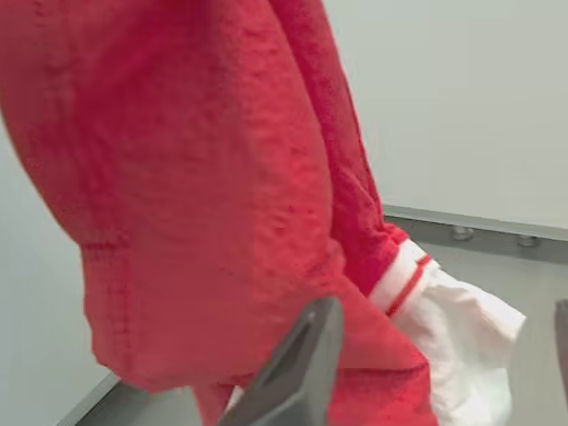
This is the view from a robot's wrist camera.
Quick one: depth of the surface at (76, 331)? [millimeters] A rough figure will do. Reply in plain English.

645 millimetres, roughly.

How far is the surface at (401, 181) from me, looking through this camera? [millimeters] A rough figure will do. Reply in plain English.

The depth is 793 millimetres.

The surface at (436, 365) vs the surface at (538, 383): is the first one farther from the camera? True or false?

false

